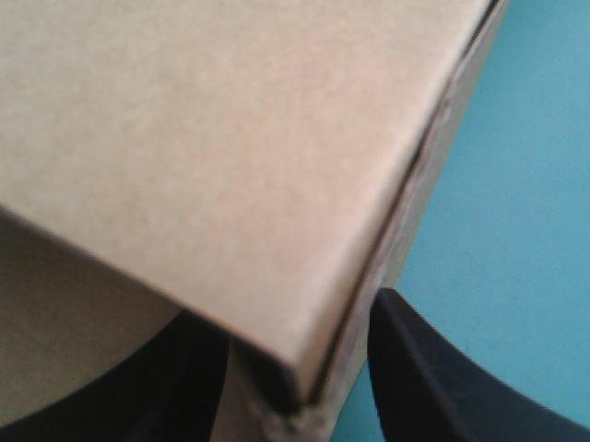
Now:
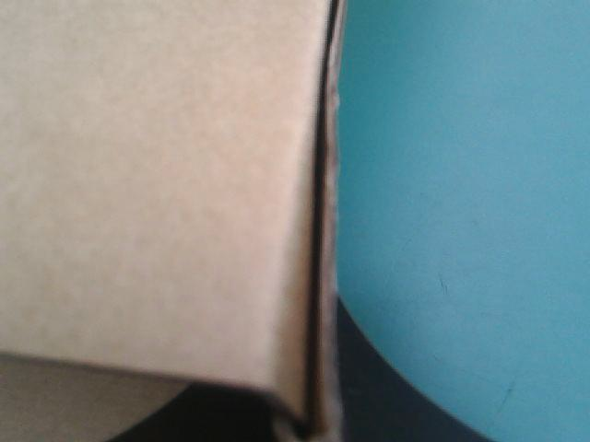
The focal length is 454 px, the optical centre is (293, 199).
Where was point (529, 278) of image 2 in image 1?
[557, 382]
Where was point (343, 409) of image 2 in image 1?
on the gripper
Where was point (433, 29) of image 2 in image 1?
[517, 114]
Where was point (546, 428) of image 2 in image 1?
out of view
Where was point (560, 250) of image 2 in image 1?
out of view
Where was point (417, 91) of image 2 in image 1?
[488, 167]
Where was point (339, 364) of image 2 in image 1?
on the gripper
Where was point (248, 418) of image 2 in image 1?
on the gripper
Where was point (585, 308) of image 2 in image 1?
out of view
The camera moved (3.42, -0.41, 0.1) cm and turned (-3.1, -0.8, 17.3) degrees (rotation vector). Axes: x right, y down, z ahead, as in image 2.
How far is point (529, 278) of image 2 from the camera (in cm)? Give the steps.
Match in image 1: (557, 382)
Lens distortion: small
Corrected for the turn = (557, 382) rotated by (3.1, 0.8, -17.3) degrees = (600, 270)
Parallax in x = 600 - 529 = 71 px
Pixels from centre = 600 - 293 = 307 px
Depth = (focal length · move right - pixels from centre · move ahead) / parallax = (454 · 3.42 - 307 · 0.1) / 71 = (1552.68 - 30.7) / 71 = 1521.98 / 71 = 21.4 cm
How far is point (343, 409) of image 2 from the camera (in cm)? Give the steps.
Match in image 1: it moves with the camera, so can't triangulate
Depth ≈ 7.0 cm
